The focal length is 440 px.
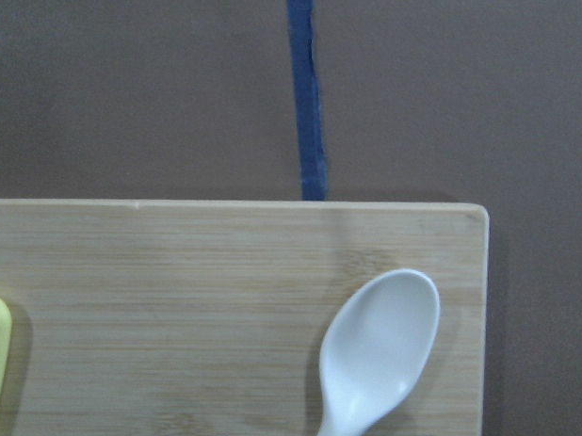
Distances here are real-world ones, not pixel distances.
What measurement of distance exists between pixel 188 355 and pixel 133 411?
2.7 cm

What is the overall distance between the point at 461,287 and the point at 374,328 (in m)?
0.03

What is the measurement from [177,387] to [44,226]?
2.77 inches

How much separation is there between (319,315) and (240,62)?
0.10m

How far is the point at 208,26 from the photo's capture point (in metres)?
0.16

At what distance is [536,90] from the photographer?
6.34 inches

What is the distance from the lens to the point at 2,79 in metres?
0.16

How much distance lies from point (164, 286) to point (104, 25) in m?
0.10

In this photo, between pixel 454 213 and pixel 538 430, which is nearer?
pixel 454 213

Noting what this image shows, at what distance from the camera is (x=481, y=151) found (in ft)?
0.53

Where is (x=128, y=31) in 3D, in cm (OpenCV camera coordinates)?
(-5.9, -6.8, 16.0)

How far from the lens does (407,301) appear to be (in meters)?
0.14

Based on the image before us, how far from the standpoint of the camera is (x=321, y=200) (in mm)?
162

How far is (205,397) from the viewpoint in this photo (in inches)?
5.81

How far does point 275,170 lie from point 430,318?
2.92 inches

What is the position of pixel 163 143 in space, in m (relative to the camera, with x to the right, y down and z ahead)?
(-0.047, -0.027, 0.161)

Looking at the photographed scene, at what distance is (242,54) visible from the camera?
16.0 centimetres

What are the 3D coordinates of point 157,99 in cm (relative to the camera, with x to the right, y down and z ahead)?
(-4.9, -4.3, 16.1)

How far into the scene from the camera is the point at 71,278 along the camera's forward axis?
0.15m
